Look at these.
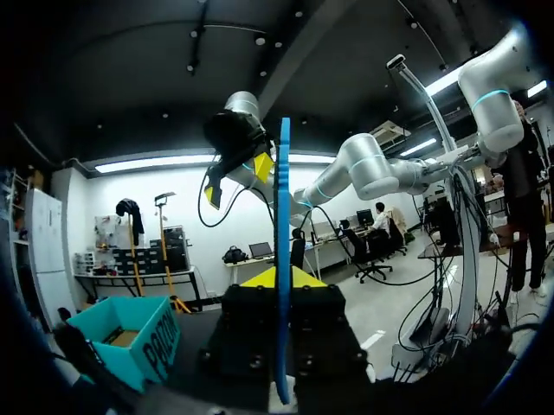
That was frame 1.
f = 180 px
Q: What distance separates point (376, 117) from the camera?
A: Its depth is about 3.96 m.
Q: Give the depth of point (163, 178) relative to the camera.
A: Approximately 2.85 m.
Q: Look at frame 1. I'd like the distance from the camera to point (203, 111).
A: Estimated at 2.85 m.
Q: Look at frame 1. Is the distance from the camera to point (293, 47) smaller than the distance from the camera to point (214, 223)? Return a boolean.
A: True
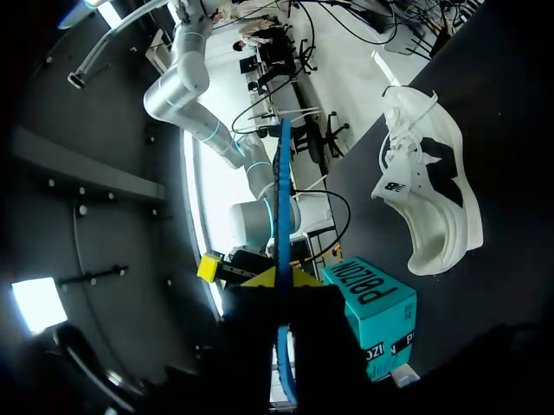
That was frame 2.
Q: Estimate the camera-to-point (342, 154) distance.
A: Around 2.24 m.
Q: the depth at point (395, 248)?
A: Approximately 0.40 m.
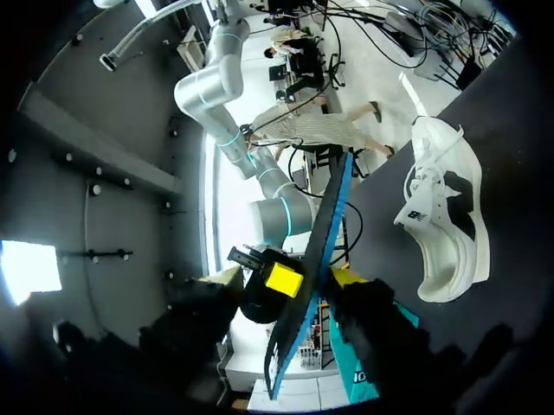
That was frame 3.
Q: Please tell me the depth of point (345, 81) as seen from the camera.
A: It's about 2.21 m away.
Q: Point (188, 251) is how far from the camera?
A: 3.14 m.
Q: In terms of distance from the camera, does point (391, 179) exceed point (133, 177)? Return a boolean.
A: False
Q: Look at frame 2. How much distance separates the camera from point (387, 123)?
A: It's 0.22 m away.
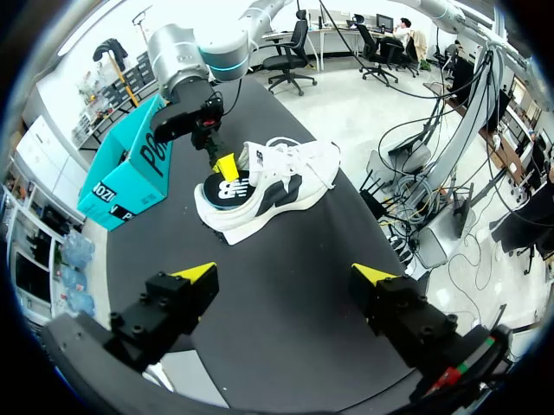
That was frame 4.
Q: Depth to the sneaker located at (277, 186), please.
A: I'd say 0.29 m.
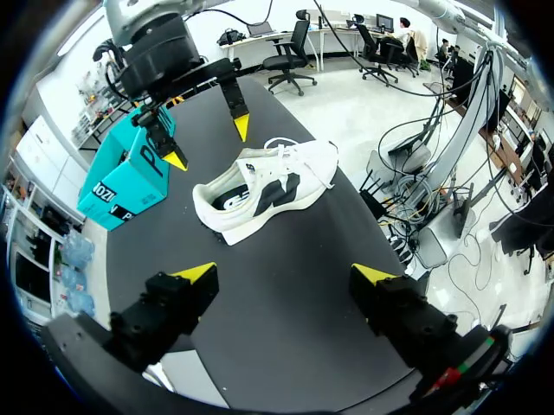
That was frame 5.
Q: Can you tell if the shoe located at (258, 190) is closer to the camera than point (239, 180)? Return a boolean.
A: True
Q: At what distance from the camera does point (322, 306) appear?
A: Its depth is about 0.25 m.
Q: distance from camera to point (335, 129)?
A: The camera is 1.55 m from point (335, 129).
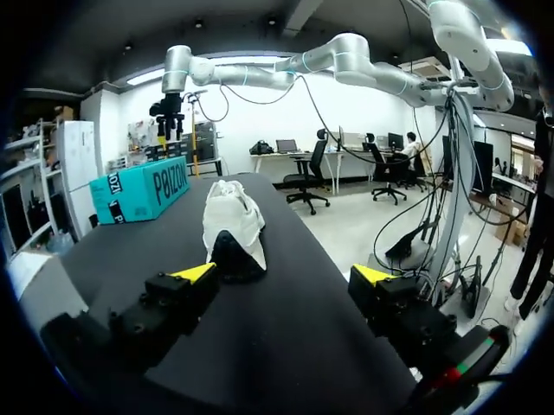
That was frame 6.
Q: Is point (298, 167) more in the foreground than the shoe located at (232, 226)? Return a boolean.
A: False
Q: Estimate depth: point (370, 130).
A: It's roughly 3.50 m from the lens.
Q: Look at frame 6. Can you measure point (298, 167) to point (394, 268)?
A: Just about 2.19 m.
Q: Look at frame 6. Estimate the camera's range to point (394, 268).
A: Close to 0.77 m.
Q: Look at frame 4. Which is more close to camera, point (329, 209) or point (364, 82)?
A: Point (329, 209) sits closer.
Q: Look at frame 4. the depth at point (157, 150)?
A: It's about 0.41 m away.
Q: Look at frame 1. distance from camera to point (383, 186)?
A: I'd estimate 0.43 m.
